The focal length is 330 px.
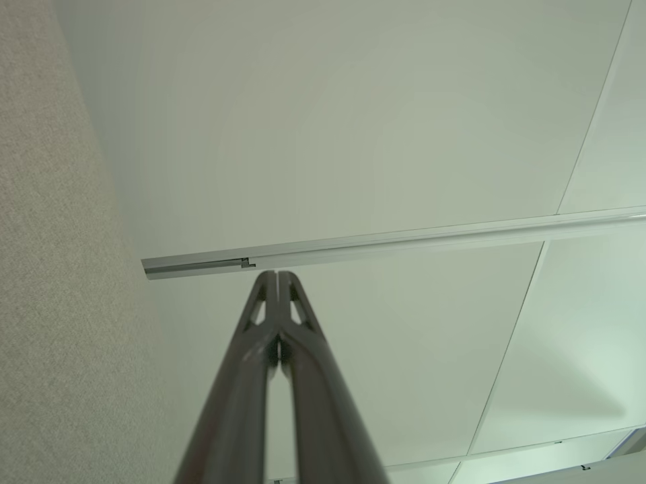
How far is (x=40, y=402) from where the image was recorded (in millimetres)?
182

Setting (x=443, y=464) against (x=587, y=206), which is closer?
(x=587, y=206)

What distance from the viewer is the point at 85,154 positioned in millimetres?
298

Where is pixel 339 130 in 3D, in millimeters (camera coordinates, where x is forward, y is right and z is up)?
(669, 31, 221)

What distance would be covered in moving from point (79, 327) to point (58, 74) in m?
0.228

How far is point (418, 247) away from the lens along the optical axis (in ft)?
2.804

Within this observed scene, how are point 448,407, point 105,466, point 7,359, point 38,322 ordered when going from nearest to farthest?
point 7,359, point 38,322, point 105,466, point 448,407

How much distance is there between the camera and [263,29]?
0.556 metres

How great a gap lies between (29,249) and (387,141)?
63.8 cm

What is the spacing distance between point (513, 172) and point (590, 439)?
1561 mm

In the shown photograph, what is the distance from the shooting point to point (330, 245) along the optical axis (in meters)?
0.800

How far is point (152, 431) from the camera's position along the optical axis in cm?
35.0

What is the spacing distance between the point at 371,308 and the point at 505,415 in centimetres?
86.8

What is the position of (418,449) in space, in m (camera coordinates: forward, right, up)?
(1.334, 0.388, -0.842)

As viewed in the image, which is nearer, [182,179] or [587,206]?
[182,179]

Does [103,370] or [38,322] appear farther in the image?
[103,370]

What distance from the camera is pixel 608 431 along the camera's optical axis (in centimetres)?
156.5

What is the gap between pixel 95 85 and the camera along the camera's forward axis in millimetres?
531

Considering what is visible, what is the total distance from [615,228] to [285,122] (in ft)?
3.033

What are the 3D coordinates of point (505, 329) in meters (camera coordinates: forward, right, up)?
(1.074, 0.565, -0.274)

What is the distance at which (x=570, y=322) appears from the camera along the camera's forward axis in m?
1.108

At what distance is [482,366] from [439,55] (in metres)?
0.966

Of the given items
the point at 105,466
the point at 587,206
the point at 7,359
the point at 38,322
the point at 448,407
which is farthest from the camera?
the point at 448,407
